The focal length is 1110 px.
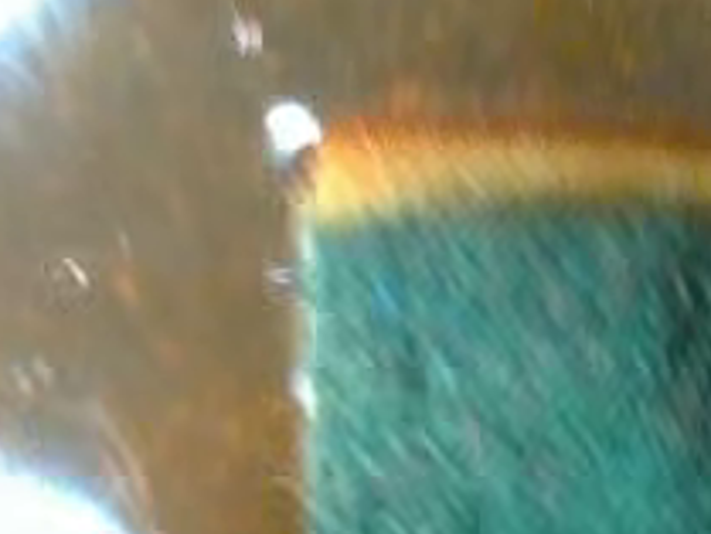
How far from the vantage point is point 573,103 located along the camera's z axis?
79 millimetres

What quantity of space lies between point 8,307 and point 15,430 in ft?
0.033

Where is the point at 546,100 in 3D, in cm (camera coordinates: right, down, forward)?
(1.4, -1.2, 8.0)

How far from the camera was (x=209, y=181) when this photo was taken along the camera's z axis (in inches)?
3.37

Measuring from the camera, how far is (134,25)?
0.083 meters

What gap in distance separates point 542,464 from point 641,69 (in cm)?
2.9

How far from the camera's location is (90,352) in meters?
0.091

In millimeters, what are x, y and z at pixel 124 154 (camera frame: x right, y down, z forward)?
(-16, -8, 86)

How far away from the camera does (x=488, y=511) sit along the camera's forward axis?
0.249ft

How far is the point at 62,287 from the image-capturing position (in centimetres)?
9.0

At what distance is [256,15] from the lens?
8.2cm

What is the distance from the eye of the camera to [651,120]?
7.9 cm

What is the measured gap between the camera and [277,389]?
0.293 feet

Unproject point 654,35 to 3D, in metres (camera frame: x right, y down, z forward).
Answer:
(0.021, -0.017, 0.078)
